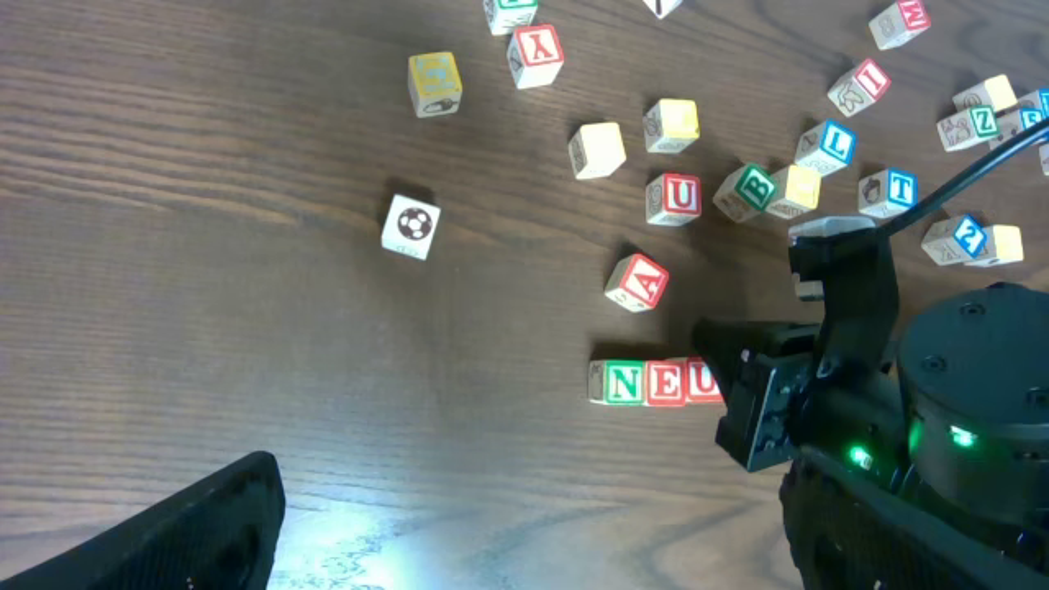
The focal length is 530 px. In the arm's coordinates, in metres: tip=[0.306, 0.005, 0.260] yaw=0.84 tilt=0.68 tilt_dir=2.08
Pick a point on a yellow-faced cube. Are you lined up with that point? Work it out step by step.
Yellow-faced cube: pixel (435, 82)
Going straight down, the gripper lands at: (421, 417)
Gap right in the picture ≈ -0.004 m
Gap up in the picture ≈ 0.220 m
Picture right, in the arm's axes = (cos(yaw), sin(yaw)) = (cos(0.84), sin(0.84)) = (0.667, 0.745)
Picture up, in the arm's axes = (-sin(yaw), cos(yaw)) = (-0.745, 0.667)
Move = gap right * picture right + gap up * picture up = -0.004 * (0.667, 0.745) + 0.220 * (-0.745, 0.667) = (-0.167, 0.144) m
Goal = tip + move = (0.306, 0.005) + (-0.167, 0.144) = (0.139, 0.149) m
Distance to move = sqrt((-0.167)^2 + 0.144^2) = 0.221 m
Lined up (within 0.02 m)? 0.221 >= 0.02, so no
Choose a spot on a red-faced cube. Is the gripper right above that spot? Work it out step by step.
Red-faced cube: pixel (640, 279)
Going straight down, the gripper lands at: (421, 417)
Gap right in the picture ≈ 0.143 m
Gap up in the picture ≈ 0.096 m
Picture right, in the arm's axes = (cos(yaw), sin(yaw)) = (cos(0.84), sin(0.84)) = (0.667, 0.745)
Picture up, in the arm's axes = (-sin(yaw), cos(yaw)) = (-0.745, 0.667)
Move = gap right * picture right + gap up * picture up = 0.143 * (0.667, 0.745) + 0.096 * (-0.745, 0.667) = (0.024, 0.171) m
Goal = tip + move = (0.306, 0.005) + (0.024, 0.171) = (0.330, 0.176) m
Distance to move = sqrt(0.024^2 + 0.171^2) = 0.173 m
Lined up (within 0.02 m)? 0.173 >= 0.02, so no
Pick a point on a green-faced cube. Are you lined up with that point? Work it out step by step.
Green-faced cube: pixel (744, 195)
Going straight down, the gripper lands at: (421, 417)
Gap right in the picture ≈ 0.231 m
Gap up in the picture ≈ 0.165 m
Picture right, in the arm's axes = (cos(yaw), sin(yaw)) = (cos(0.84), sin(0.84)) = (0.667, 0.745)
Picture up, in the arm's axes = (-sin(yaw), cos(yaw)) = (-0.745, 0.667)
Move = gap right * picture right + gap up * picture up = 0.231 * (0.667, 0.745) + 0.165 * (-0.745, 0.667) = (0.031, 0.282) m
Goal = tip + move = (0.306, 0.005) + (0.031, 0.282) = (0.337, 0.287) m
Distance to move = sqrt(0.031^2 + 0.282^2) = 0.284 m
Lined up (within 0.02 m)? 0.284 >= 0.02, so no
